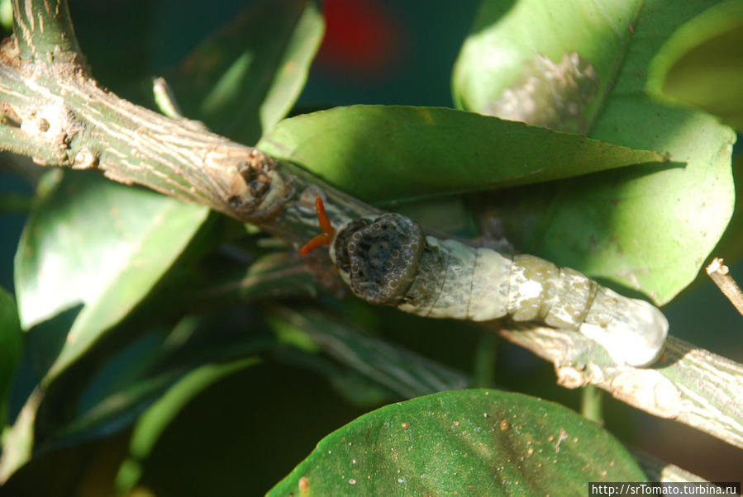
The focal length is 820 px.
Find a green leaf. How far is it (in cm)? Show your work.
Position in the image: (432, 152)
Endpoints: (257, 145), (660, 158)
Size in pixels = sqrt((660 - 257)^2 + (158 - 145)^2) = 403 px
True size: about 5.8 cm
Depth = focal length * true size / size in pixels = 820 * 5.8 / 403 = 11.8 cm
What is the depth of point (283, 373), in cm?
15.5
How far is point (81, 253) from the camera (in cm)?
14.1
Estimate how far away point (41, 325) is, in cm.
13.8
